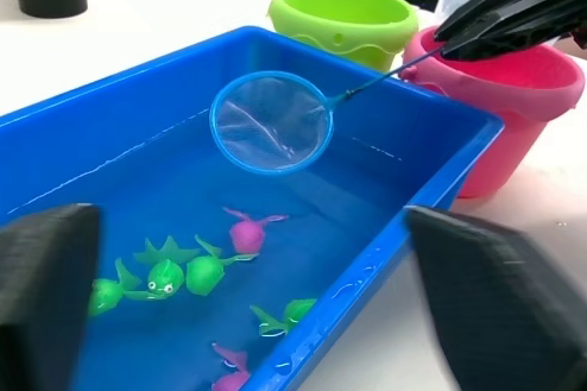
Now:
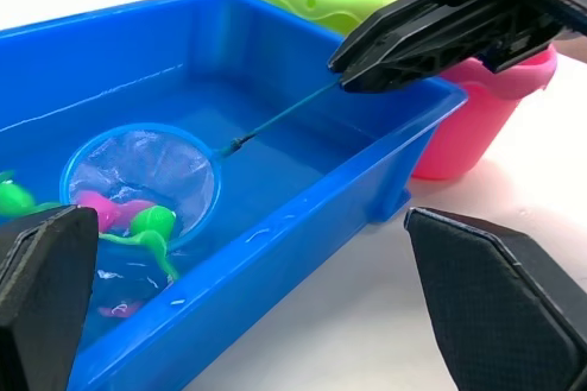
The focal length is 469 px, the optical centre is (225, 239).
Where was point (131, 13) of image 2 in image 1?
[170, 64]
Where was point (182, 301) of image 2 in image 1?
[287, 364]
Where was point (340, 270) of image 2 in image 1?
[393, 299]
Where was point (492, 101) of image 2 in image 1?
[524, 124]
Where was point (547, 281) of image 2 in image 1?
on the gripper
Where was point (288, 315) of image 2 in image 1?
[351, 349]
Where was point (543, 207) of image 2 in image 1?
[579, 217]
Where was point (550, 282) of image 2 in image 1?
on the gripper
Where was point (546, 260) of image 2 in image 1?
on the gripper
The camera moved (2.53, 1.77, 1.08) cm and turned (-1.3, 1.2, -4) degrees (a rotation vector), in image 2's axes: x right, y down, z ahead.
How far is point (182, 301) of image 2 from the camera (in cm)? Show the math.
In image 1: (287, 364)
Lens distortion: small
Without the rotation = (287, 364) rotated by (1.3, -1.2, 4) degrees = (268, 356)
Shift in x = 268 - 182 = 86 px
Pixels from centre = 268 - 225 = 43 px
Depth = (focal length · move right - pixels from centre · move ahead) / shift = (469 · 2.53 - 43 · 1.08) / 86 = (1186.57 - 46.44) / 86 = 1140.13 / 86 = 13.3 cm
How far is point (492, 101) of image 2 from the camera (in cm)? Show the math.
In image 1: (524, 124)
Lens distortion: too large to triangulate
Depth by eye ≈ 28.5 cm
